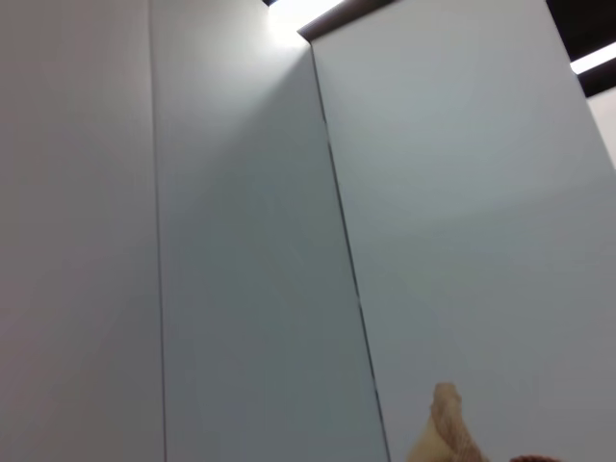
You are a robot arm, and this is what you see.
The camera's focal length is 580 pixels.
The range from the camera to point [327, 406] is 30.8 inches.
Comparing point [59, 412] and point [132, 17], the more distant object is point [132, 17].
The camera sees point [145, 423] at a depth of 20.4 inches.
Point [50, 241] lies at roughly 19.2 inches from the camera.
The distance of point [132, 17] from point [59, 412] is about 17.2 inches.
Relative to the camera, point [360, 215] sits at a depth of 40.0 inches.
